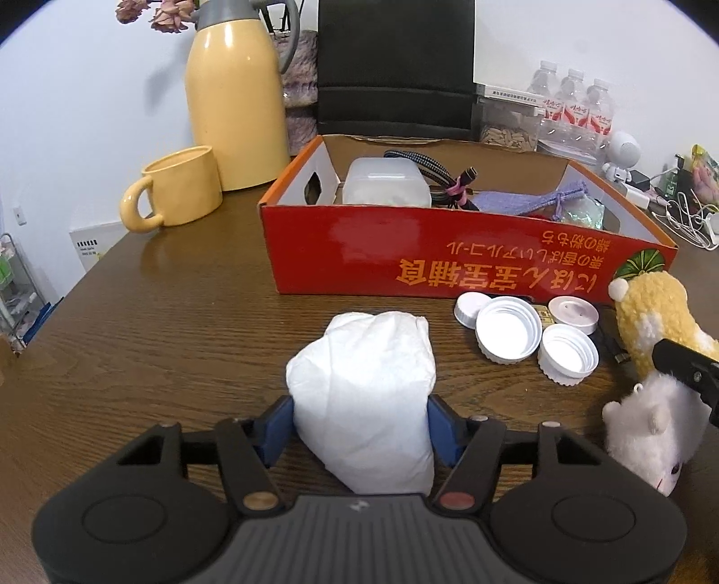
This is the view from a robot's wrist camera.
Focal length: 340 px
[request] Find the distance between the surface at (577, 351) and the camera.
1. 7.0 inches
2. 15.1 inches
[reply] 1. 7.0 inches
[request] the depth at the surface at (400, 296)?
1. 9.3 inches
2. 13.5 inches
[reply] 1. 9.3 inches
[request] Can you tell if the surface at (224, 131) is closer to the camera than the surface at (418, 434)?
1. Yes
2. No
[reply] 2. No
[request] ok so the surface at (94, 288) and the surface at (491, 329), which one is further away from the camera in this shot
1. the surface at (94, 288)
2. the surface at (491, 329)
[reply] 1. the surface at (94, 288)
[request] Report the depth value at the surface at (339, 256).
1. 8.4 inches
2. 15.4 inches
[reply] 1. 8.4 inches
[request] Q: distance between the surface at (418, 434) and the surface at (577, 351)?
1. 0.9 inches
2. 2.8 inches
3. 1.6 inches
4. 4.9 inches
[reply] 4. 4.9 inches
